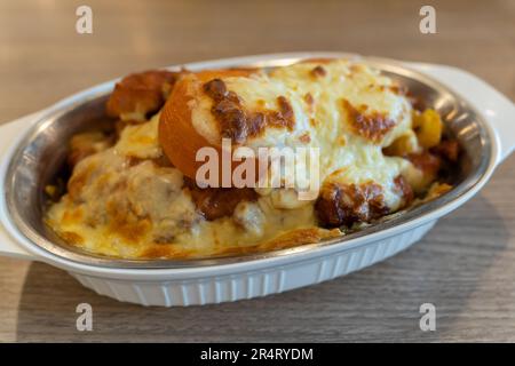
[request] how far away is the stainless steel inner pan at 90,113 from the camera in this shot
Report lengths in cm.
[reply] About 34.6 cm.
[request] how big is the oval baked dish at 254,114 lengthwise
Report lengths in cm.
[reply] close to 16.2 cm
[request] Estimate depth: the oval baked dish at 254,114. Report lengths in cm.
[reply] 28.3 cm.
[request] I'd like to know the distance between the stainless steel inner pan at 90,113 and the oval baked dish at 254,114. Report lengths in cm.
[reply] My estimate is 9.9 cm.
